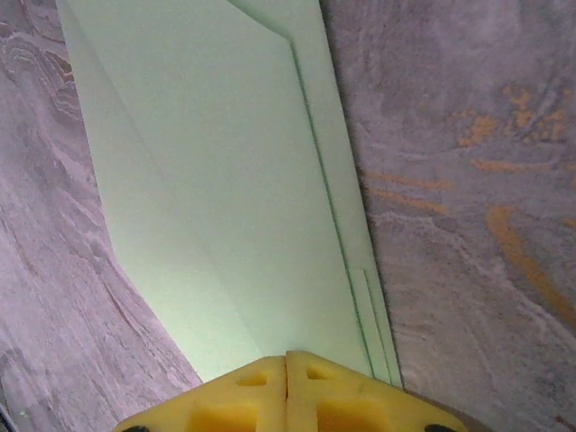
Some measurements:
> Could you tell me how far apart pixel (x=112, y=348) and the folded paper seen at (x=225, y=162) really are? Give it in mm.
108 mm
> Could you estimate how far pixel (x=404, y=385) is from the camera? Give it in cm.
7.7 cm
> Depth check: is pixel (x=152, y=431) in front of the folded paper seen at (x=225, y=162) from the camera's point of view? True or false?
true
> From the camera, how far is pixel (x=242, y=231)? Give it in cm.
9.4 cm
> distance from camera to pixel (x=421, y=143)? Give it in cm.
6.5 cm
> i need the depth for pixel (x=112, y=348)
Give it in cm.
16.5 cm
